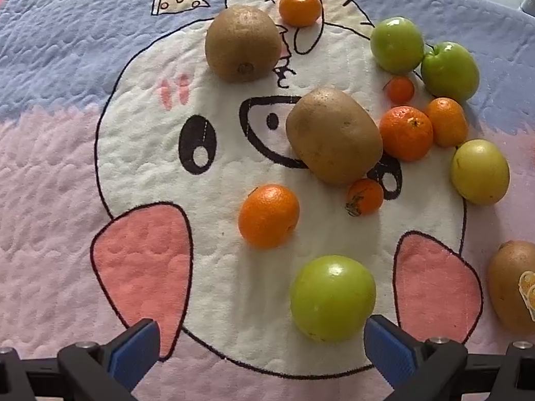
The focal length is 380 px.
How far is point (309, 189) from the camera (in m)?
0.259
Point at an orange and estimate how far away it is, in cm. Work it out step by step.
Pixel: (269, 213)
Opposite edges: (250, 243), (286, 187)
Size in the image = √((286 − 250)² + (243 − 187)²) = 67 px
Real size ≈ 3.9 cm
Distance = focal length × real size ÷ size in the image = 380 × 3.9 ÷ 67 = 22.1 cm
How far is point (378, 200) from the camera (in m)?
0.244
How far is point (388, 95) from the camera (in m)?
0.283
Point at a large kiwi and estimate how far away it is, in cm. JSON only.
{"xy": [243, 44], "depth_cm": 25.1}
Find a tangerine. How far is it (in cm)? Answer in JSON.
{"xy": [406, 129], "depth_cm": 24.6}
